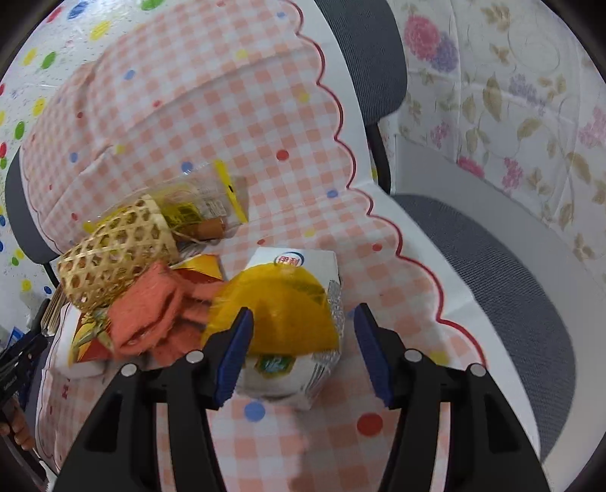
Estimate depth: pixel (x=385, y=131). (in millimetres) ~529 mm
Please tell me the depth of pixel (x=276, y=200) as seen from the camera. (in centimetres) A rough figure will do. ~30 cm
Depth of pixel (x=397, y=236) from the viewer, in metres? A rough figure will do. ~0.21 m
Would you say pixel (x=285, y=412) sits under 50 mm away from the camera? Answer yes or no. no
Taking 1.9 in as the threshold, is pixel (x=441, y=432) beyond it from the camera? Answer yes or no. yes
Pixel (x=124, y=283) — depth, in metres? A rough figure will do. ~0.18 m
